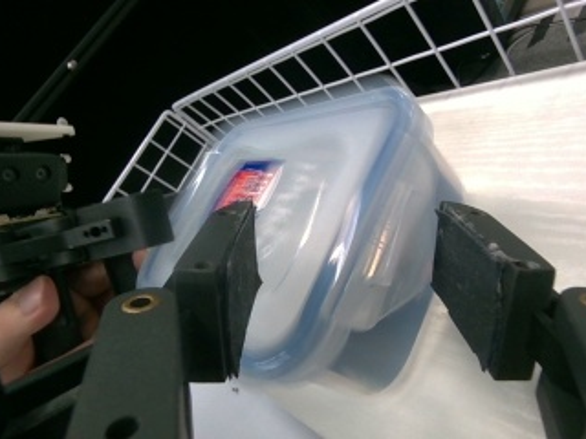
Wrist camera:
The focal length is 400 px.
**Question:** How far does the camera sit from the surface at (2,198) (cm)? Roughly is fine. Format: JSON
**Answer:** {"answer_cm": 21}

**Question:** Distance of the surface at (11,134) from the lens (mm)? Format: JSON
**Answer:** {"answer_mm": 225}

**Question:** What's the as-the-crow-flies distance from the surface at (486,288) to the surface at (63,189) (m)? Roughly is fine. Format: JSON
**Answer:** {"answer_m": 0.25}

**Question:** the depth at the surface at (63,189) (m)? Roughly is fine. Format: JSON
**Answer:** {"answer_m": 0.25}

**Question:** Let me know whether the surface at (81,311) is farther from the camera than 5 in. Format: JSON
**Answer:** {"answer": true}

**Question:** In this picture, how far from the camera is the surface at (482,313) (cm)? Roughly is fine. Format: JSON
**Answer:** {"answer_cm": 8}

